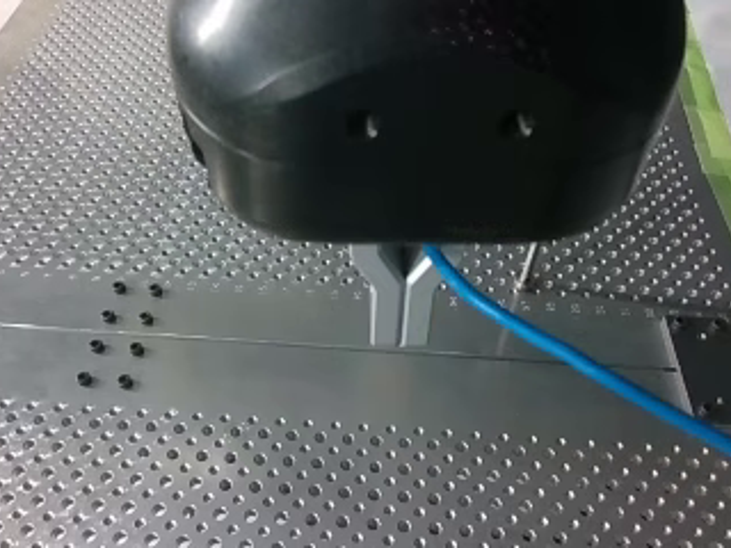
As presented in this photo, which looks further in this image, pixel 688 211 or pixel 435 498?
pixel 688 211

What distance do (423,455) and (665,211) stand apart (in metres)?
0.353

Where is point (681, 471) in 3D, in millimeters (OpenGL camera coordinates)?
(218, -136, -482)

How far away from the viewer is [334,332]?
0.551 m

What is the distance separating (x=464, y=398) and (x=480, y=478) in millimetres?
64

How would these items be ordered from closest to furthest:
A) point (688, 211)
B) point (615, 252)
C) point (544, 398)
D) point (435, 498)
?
point (435, 498) < point (544, 398) < point (615, 252) < point (688, 211)

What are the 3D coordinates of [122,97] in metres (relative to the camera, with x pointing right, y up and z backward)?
(-0.264, 0.192, -0.755)

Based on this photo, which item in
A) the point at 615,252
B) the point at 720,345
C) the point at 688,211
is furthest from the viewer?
the point at 688,211

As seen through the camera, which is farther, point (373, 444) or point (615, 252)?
point (615, 252)

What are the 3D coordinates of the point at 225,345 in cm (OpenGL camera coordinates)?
(-11.0, -5.6, -53.7)

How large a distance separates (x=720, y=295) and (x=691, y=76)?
340 mm

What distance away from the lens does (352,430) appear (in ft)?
1.613

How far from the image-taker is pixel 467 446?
0.490 m

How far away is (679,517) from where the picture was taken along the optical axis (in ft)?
1.514

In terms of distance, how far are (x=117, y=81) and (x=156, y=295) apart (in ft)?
1.074

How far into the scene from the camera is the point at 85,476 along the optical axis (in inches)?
18.12

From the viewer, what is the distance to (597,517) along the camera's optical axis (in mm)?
457

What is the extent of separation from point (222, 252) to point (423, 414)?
230 millimetres

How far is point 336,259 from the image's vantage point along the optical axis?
60.4 centimetres

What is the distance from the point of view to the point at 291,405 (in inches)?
19.84

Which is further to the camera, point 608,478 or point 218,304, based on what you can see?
point 218,304

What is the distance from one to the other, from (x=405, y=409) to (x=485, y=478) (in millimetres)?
74

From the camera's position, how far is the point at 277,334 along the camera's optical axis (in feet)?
1.793
